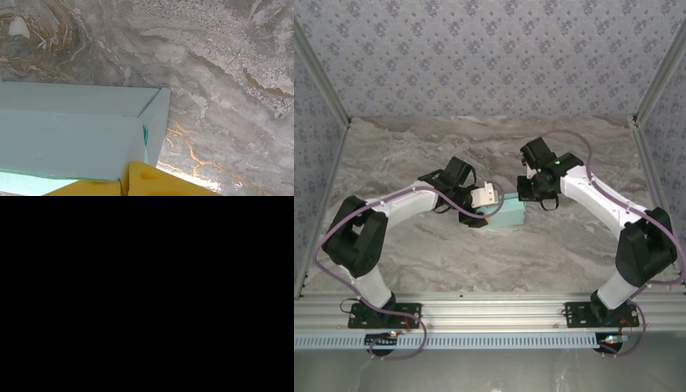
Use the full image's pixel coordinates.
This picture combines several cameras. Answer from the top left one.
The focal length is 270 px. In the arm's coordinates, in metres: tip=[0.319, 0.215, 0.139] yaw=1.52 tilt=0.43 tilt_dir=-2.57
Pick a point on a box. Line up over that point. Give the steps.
Box: at (26, 139)
Going straight down, the gripper lands at: (156, 120)
Offset right in the picture ≈ -0.039 m
Offset up in the picture ≈ 0.011 m, after correcting for the viewing angle (in raw pixels, the point is below the landing spot)
Picture right, in the arm's axes = (cos(yaw), sin(yaw)) = (cos(1.52), sin(1.52)) = (0.051, 0.999)
Picture up, in the arm's axes = (-sin(yaw), cos(yaw)) = (-0.999, 0.051)
Move = offset right × picture right + offset up × picture up = -0.039 × (0.051, 0.999) + 0.011 × (-0.999, 0.051) = (-0.013, -0.038) m
Target = tip + move = (0.319, 0.215) + (-0.013, -0.038) = (0.306, 0.177) m
Distance to move = √((-0.013)² + (-0.038)²) = 0.040 m
Lined up already (within 0.02 m)? 0.040 ≥ 0.02, so no
